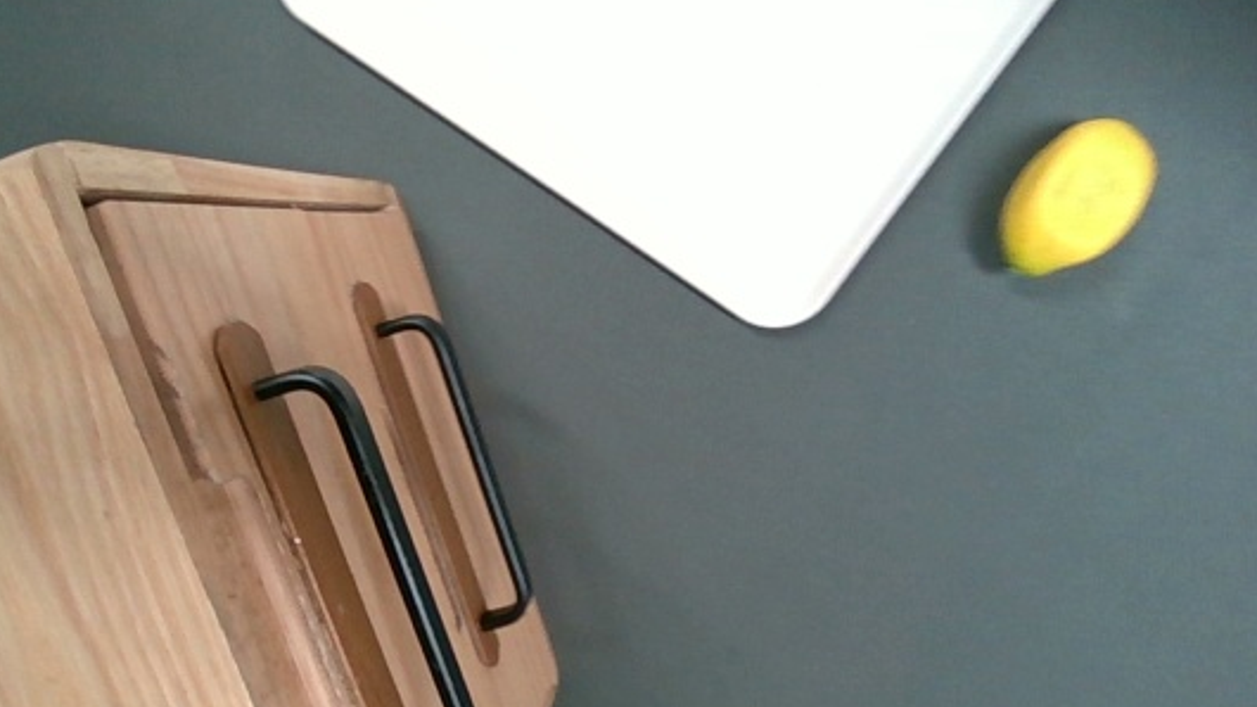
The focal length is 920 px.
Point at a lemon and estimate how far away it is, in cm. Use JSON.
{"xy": [1080, 198], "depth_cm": 45.9}
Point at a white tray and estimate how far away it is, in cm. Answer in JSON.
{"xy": [707, 62], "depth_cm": 50.4}
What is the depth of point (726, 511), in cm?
57.4
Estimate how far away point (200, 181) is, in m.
0.327
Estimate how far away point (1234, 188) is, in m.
0.479
